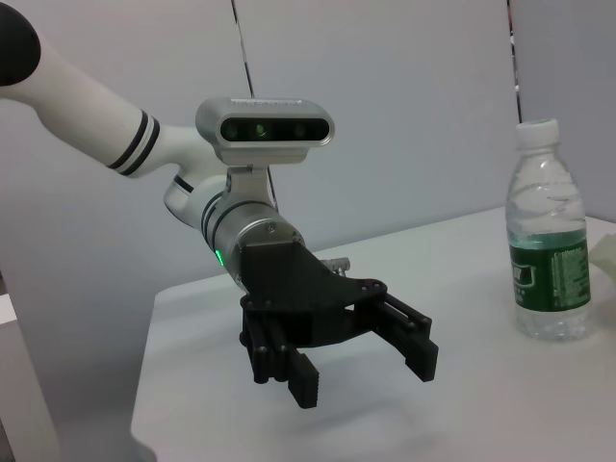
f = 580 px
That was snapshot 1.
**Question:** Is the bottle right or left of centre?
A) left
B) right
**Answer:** B

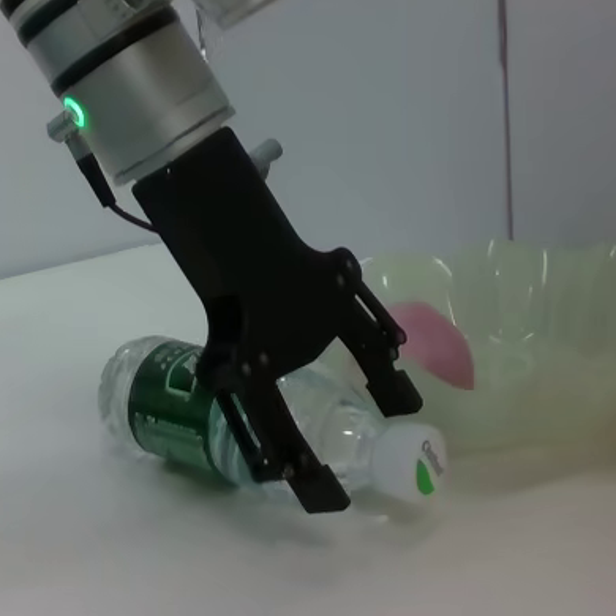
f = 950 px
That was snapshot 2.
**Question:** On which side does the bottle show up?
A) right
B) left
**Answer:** B

